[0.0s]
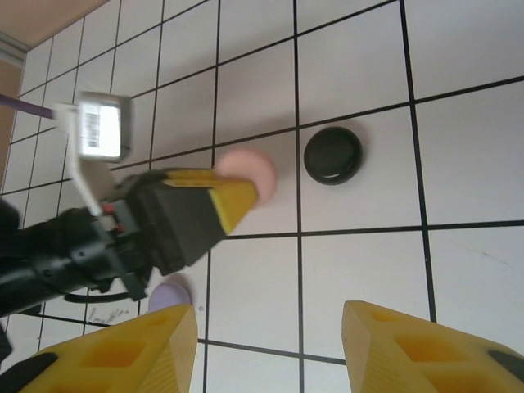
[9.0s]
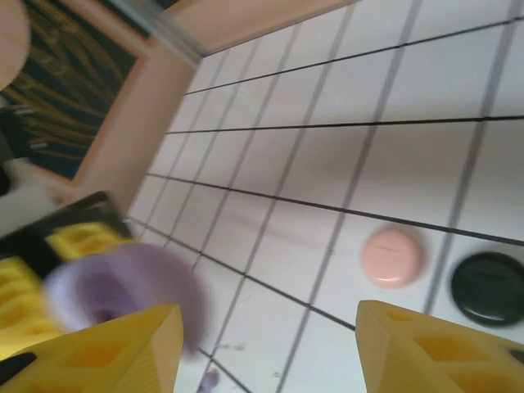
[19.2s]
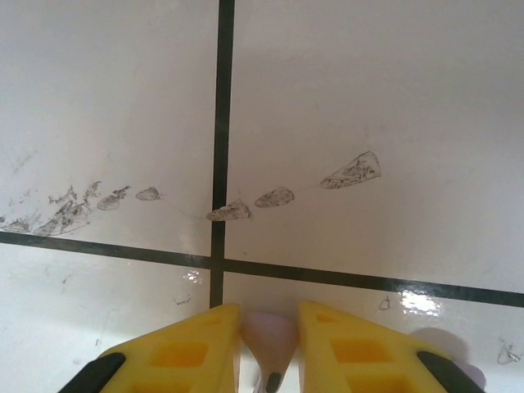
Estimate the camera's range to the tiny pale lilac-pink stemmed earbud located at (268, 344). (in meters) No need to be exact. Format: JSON {"result_m": 0.09}
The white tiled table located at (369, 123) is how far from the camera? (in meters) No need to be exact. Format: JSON {"result_m": 0.08}
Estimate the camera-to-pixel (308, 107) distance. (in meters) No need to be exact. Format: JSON {"result_m": 0.08}
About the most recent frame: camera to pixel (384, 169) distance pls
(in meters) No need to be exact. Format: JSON {"result_m": 0.08}
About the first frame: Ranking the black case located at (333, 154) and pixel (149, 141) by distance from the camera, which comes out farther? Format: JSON {"result": "pixel (149, 141)"}
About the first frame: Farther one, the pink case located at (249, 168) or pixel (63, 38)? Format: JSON {"result": "pixel (63, 38)"}
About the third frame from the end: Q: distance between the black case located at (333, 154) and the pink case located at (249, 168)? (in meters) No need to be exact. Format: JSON {"result_m": 0.07}
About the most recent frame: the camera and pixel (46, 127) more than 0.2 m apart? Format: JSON {"result": false}
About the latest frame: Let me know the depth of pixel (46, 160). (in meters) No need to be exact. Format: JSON {"result_m": 0.09}
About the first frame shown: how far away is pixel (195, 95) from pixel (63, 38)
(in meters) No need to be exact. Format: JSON {"result_m": 0.40}
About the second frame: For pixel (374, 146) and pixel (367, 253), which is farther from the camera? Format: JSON {"result": "pixel (374, 146)"}
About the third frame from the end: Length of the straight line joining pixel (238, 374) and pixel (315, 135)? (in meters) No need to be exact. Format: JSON {"result_m": 0.22}
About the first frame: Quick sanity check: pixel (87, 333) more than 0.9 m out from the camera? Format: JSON {"result": false}
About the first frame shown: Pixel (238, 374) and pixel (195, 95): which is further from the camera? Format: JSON {"result": "pixel (195, 95)"}
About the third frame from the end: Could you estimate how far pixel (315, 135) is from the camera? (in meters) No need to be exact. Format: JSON {"result_m": 0.28}
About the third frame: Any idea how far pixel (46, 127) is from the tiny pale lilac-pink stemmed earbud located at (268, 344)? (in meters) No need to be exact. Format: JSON {"result_m": 0.09}
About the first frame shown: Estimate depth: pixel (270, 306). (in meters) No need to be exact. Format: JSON {"result_m": 0.29}
